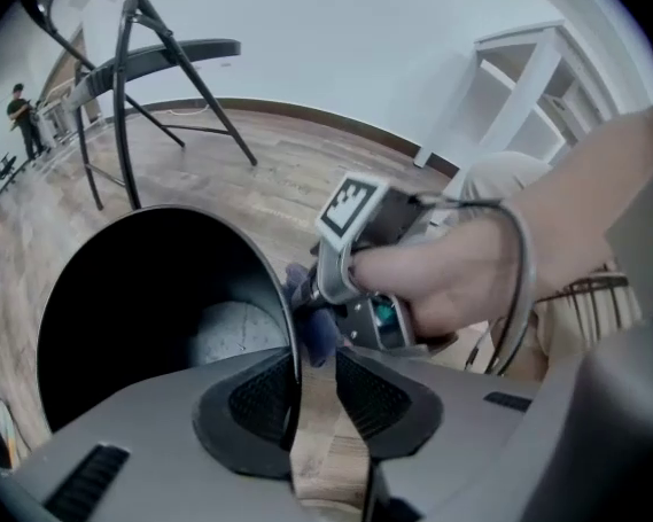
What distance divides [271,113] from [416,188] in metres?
1.027

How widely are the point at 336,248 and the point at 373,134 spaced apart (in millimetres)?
1104

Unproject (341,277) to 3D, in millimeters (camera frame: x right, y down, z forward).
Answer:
(11, 12, 124)

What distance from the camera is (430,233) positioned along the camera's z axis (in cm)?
56.7

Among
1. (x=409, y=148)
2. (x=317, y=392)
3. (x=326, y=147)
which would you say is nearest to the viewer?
(x=317, y=392)

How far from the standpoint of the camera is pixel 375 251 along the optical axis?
131 millimetres

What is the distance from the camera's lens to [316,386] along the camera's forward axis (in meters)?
0.272

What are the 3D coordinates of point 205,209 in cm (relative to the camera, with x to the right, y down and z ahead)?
(-34.1, -14.9, 42.0)

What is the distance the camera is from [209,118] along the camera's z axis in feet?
2.603

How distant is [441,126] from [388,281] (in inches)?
45.39

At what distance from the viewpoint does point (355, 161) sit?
2.368 feet

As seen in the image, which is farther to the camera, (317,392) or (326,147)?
(326,147)

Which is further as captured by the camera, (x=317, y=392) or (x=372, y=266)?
(x=317, y=392)

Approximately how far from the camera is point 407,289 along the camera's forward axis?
0.110 m

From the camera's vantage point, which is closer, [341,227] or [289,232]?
[341,227]

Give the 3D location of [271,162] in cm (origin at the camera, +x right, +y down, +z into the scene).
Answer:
(-20.7, -38.0, 59.4)

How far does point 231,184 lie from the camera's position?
49.1cm

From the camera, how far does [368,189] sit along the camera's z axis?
5.01 inches

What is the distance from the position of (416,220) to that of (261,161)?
0.644m

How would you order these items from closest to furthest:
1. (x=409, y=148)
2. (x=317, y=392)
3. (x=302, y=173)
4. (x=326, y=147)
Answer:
(x=317, y=392)
(x=302, y=173)
(x=326, y=147)
(x=409, y=148)

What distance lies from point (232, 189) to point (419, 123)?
102.9 centimetres

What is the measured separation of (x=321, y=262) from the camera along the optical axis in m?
0.145
